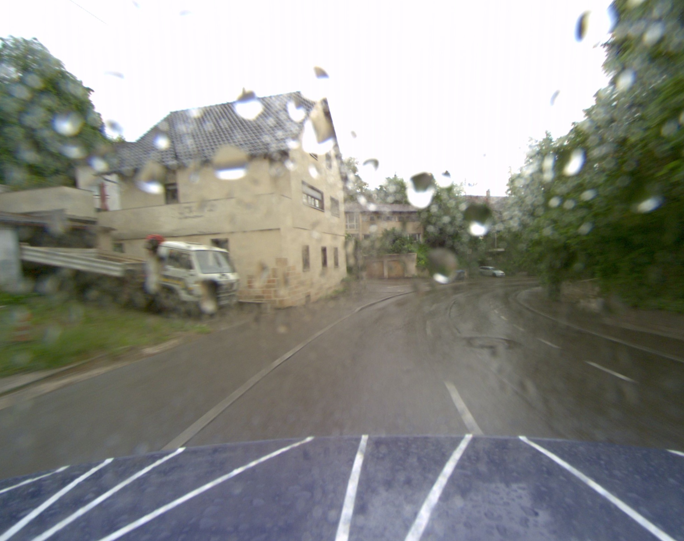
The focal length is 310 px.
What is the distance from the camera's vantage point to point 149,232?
14.3 m

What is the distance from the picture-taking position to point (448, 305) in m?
14.9

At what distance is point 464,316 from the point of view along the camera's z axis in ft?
37.4

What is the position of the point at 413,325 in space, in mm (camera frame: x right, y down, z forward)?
(2348, 1768, 9690)

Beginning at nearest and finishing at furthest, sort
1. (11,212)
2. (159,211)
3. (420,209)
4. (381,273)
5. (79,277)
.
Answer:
(79,277), (159,211), (11,212), (381,273), (420,209)

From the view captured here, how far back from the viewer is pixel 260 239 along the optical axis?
12.9m

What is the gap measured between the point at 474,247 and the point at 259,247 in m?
36.2

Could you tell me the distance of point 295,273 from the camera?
45.3 ft

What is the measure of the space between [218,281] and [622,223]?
10869mm

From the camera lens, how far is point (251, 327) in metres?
9.38

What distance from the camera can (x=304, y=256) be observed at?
15525 mm

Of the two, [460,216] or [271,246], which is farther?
[460,216]

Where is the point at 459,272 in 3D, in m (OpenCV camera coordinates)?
(14.07, 0.27, 35.31)

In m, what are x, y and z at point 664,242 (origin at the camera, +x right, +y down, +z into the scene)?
(7.60, -0.67, 6.62)

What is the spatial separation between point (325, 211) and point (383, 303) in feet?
20.4

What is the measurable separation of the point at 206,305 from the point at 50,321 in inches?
144

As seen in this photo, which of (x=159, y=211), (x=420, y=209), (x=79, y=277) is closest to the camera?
(x=79, y=277)

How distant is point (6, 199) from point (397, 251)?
32383 millimetres

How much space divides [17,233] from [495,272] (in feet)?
161

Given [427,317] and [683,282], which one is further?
[427,317]

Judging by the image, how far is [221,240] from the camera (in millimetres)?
13453

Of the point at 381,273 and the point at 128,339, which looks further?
the point at 381,273

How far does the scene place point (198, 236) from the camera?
13751 mm
